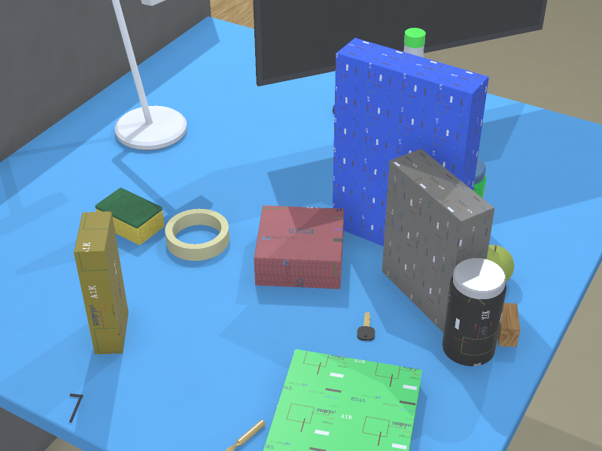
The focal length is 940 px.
Please tell me the depth of the sponge at x=132, y=215 as seen from the camera. (Unit: feet) Tell me briefly.

Its depth is about 4.8 feet.

Please tell me the depth of the point at x=87, y=79 as seen from the camera. (Unit: feet) Tell me briefly.

Its depth is about 5.8 feet.

Please tell me the depth of the point at x=230, y=361 as seen from the camera. (Unit: feet) Tell me briefly.

Its depth is about 4.2 feet.

Please tell me the depth of the box at x=398, y=124 as seen from the camera. (Unit: feet) Tell me briefly.

Its depth is about 4.3 feet.

